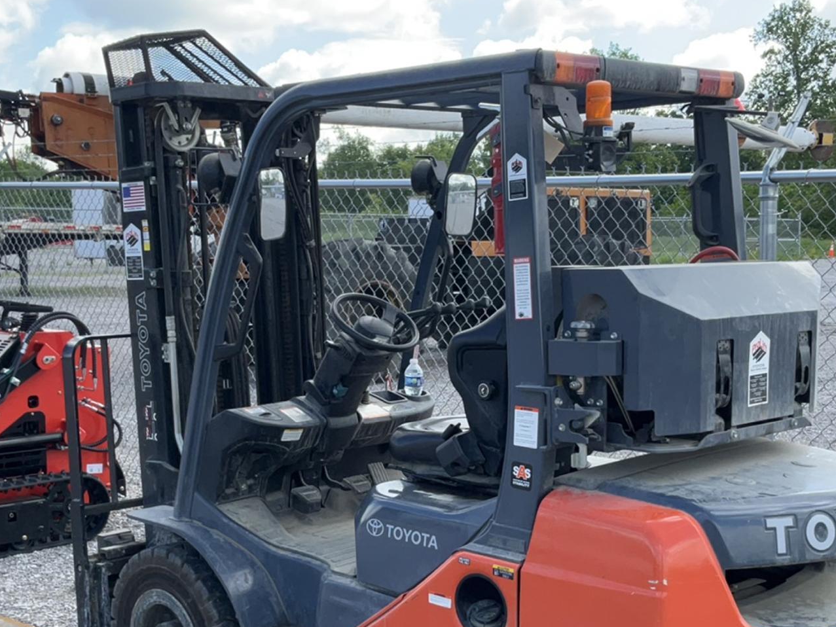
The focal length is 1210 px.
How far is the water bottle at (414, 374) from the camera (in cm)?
485.0
